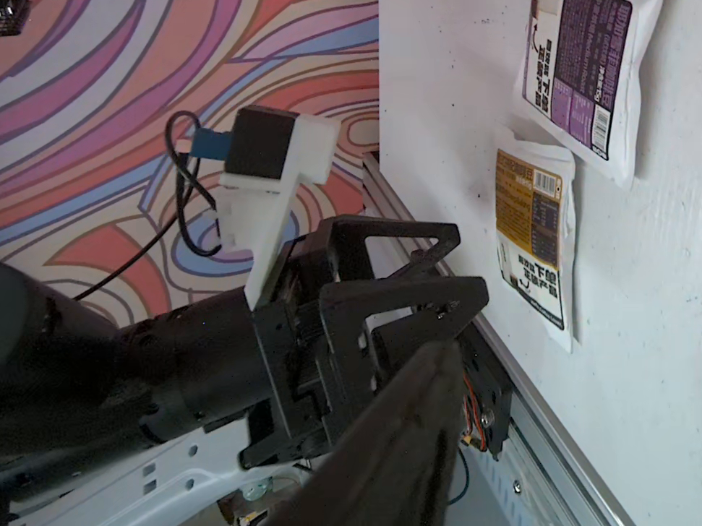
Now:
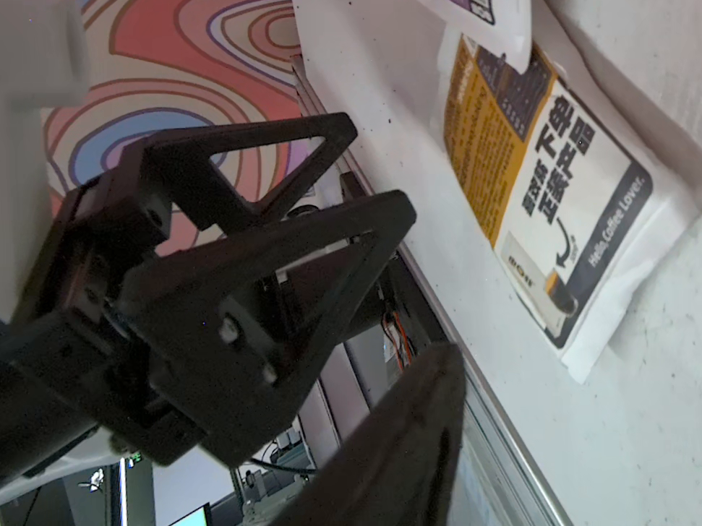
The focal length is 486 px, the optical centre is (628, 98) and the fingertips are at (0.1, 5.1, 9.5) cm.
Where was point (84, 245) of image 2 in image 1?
[293, 272]
